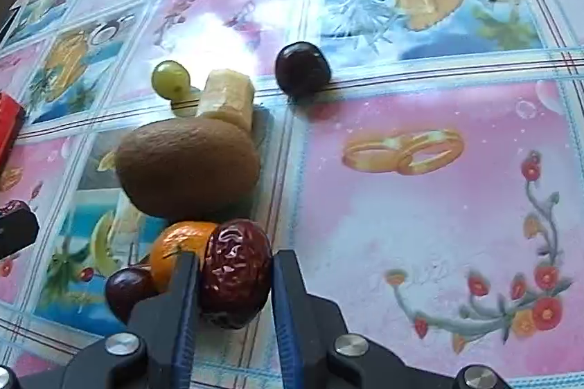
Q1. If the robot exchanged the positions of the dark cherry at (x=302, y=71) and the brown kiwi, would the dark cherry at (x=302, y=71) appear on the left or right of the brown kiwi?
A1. Left

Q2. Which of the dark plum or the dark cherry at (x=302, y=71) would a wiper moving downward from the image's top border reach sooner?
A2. The dark cherry

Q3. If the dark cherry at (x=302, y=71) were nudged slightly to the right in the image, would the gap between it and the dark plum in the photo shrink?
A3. No

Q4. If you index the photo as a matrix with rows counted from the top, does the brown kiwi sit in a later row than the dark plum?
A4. No

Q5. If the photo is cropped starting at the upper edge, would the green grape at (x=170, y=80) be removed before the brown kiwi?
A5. Yes

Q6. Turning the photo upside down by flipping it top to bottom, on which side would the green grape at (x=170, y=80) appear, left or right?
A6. Left

